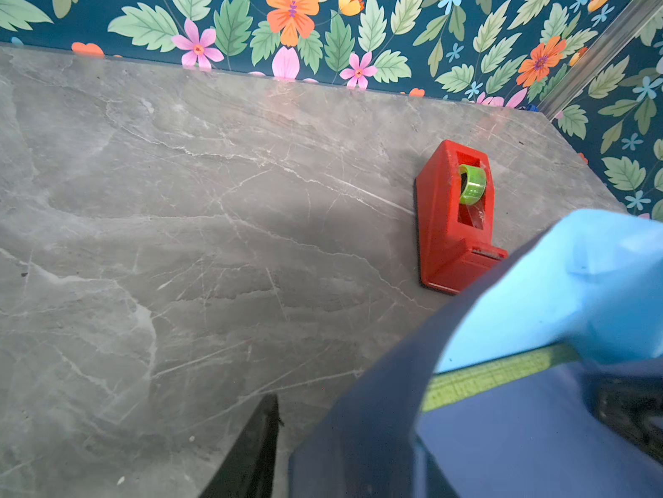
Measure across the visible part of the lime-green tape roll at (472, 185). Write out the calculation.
True span ≈ 3.7 cm
Edge pixels: (472, 166), (473, 204)
Apparent span = √((473 - 472)² + (204 - 166)²) = 38 px
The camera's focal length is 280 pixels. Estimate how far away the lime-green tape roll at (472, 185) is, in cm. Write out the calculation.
Depth = focal length · true span / apparent span = 280 · 3.7 / 38 = 27.3 cm
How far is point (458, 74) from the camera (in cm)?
52.7
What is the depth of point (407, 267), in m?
0.30
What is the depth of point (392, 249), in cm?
31.1
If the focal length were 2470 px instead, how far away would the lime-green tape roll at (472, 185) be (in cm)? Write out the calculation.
Depth = focal length · true span / apparent span = 2470 · 3.7 / 38 = 240.5 cm
